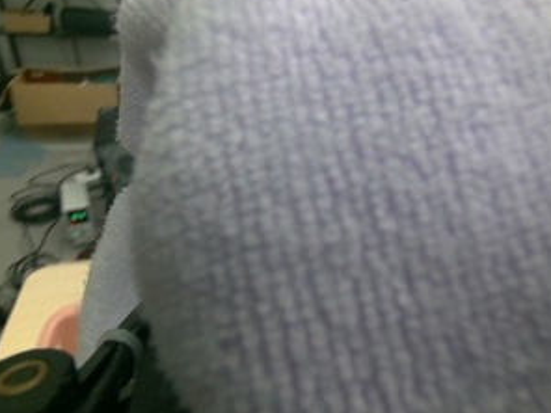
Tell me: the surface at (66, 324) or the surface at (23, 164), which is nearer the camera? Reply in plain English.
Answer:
In the depth comparison of the surface at (66, 324) and the surface at (23, 164), the closer one is the surface at (66, 324).
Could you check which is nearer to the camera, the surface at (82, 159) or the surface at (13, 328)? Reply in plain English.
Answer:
Between the surface at (82, 159) and the surface at (13, 328), the one closer to the camera is the surface at (13, 328).
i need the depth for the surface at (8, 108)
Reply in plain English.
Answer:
In this image, the depth of the surface at (8, 108) is roughly 2.61 meters.
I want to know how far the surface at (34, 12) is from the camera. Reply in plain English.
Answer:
The z-distance from the camera to the surface at (34, 12) is 2.32 meters.
